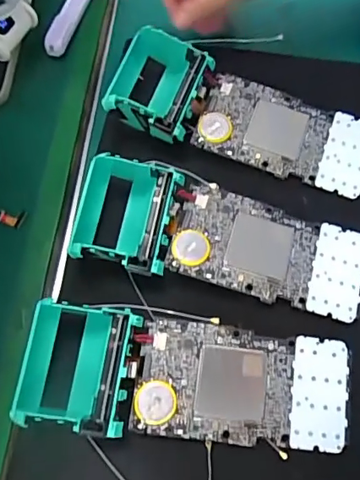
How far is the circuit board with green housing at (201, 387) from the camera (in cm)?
28.2
